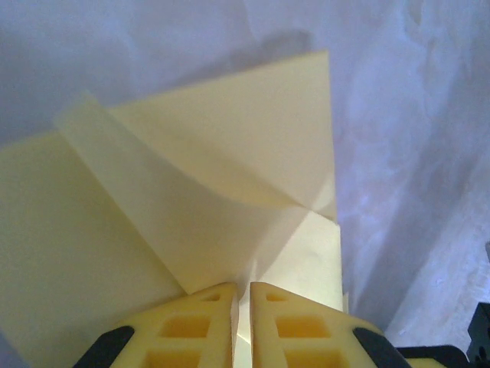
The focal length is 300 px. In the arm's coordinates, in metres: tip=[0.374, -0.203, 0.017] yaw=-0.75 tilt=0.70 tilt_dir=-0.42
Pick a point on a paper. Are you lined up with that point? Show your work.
Paper: pixel (230, 153)
Where the gripper would land if lowered straight down: (238, 293)
Offset right in the picture ≈ -0.003 m
Offset up in the picture ≈ 0.045 m
Picture right, in the arm's axes = (cos(yaw), sin(yaw)) = (cos(-0.75), sin(-0.75)) = (0.732, -0.682)
Picture up, in the arm's axes = (-sin(yaw), cos(yaw)) = (0.682, 0.732)
Move = offset right * picture right + offset up * picture up = -0.003 * (0.732, -0.682) + 0.045 * (0.682, 0.732) = (0.028, 0.035) m
Goal = tip + move = (0.374, -0.203) + (0.028, 0.035) = (0.402, -0.168) m
Distance to move = sqrt(0.028^2 + 0.035^2) = 0.045 m
Lined up (within 0.02 m)? 0.045 >= 0.02, so no
